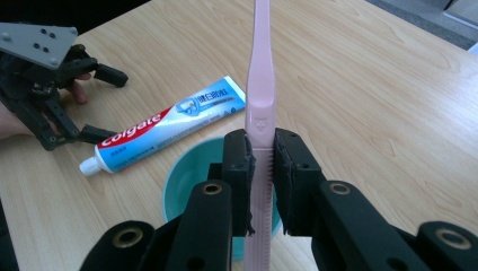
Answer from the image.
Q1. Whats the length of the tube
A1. ~21.1 cm.

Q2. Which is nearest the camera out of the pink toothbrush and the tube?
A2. The pink toothbrush.

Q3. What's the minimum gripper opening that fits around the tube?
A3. ~3.7 cm.

